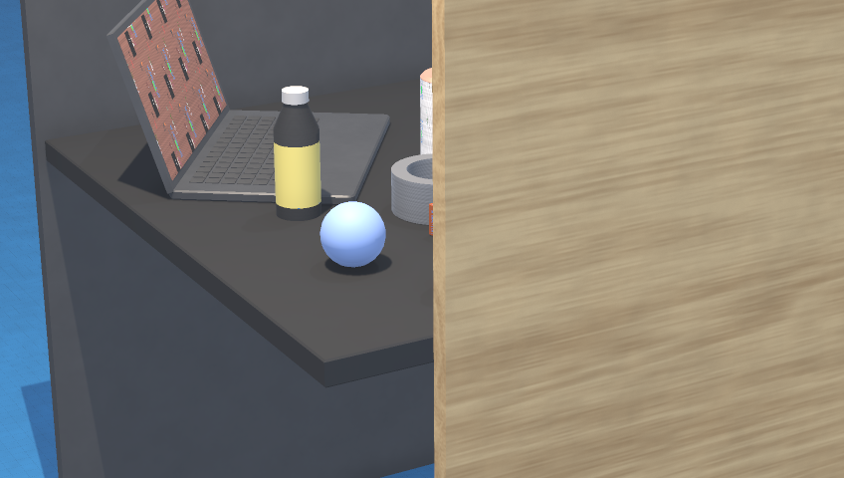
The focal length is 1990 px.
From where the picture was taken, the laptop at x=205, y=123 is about 2.48 metres away.
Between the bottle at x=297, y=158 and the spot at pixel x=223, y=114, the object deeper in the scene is the spot at pixel x=223, y=114.
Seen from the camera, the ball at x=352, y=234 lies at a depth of 2.07 metres.
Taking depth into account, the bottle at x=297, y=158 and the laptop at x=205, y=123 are 0.31 metres apart.
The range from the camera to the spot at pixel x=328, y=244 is 2.08 metres.
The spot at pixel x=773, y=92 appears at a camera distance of 1.73 metres.
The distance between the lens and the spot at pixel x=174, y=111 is 2.38 metres.
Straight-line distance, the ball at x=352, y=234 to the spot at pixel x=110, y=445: 0.79 metres.
